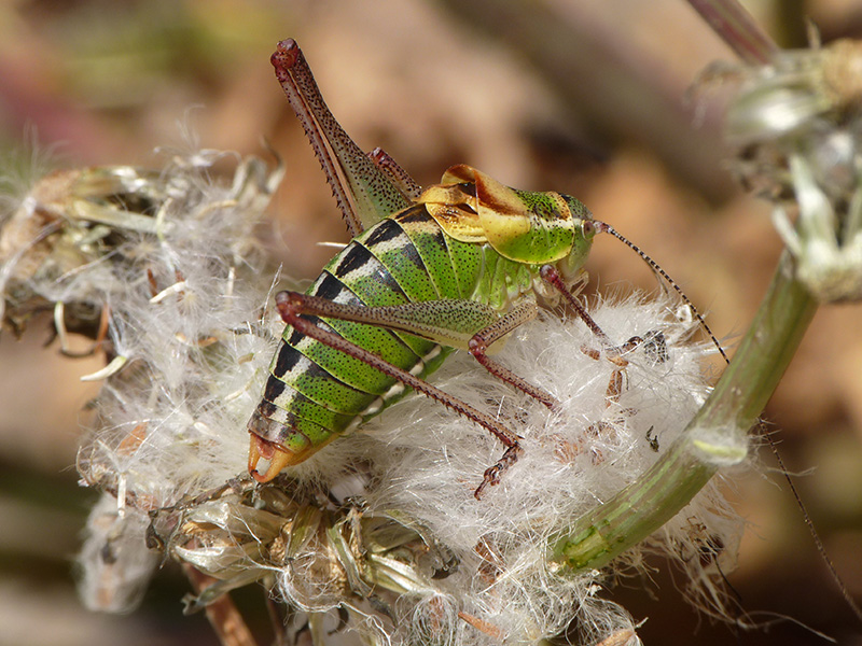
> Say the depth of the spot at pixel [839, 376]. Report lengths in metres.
0.083
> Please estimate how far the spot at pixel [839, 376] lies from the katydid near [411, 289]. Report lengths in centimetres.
4.1
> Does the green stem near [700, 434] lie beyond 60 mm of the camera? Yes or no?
no
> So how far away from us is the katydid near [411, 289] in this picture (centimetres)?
5.6
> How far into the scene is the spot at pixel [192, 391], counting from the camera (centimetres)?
5.6
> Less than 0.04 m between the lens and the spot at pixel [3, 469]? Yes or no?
no
